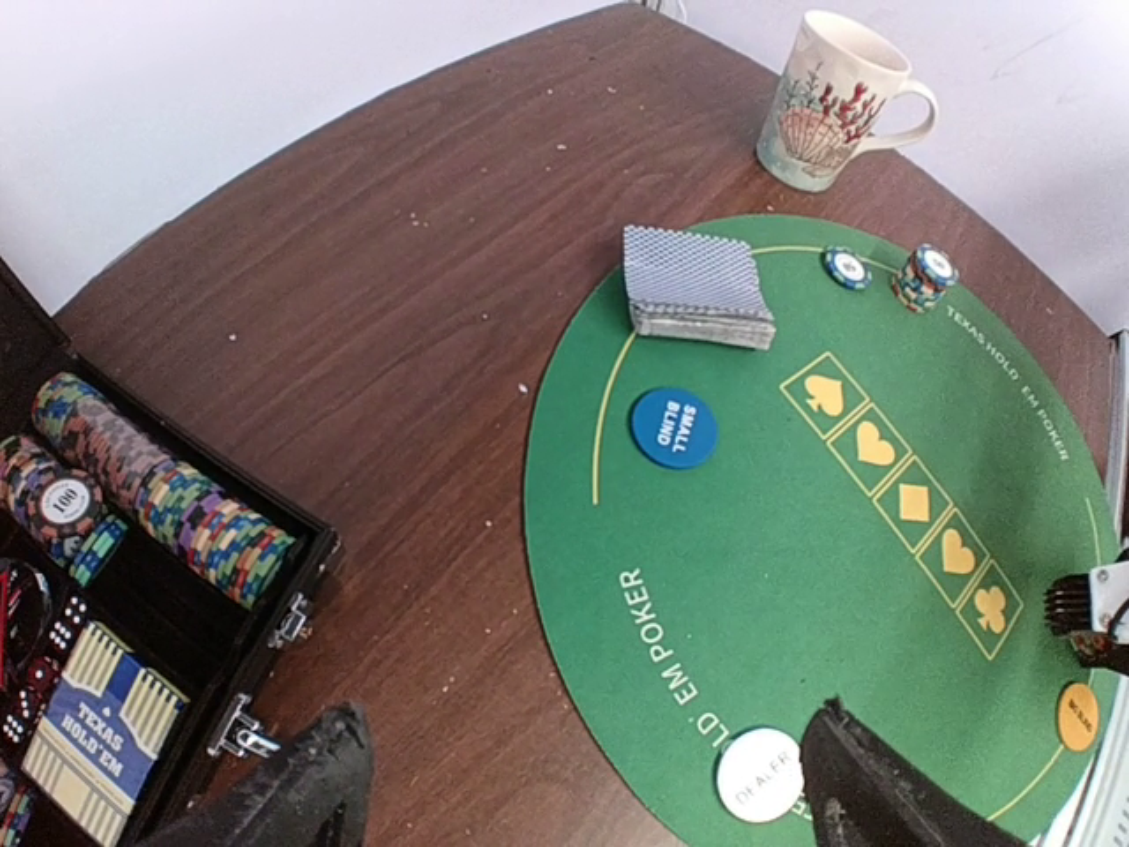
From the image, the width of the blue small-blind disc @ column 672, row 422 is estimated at 4.9 cm.
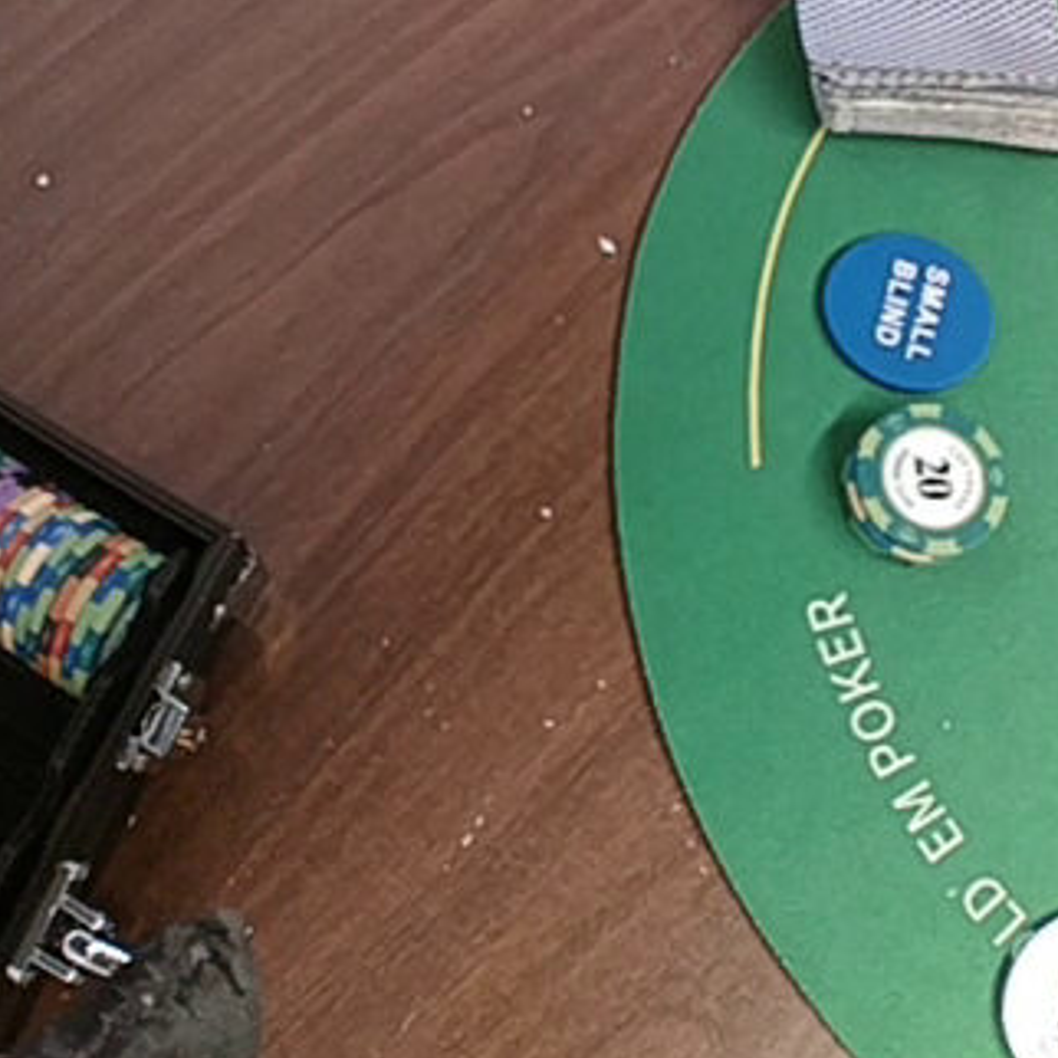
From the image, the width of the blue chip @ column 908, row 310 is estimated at 4.9 cm.
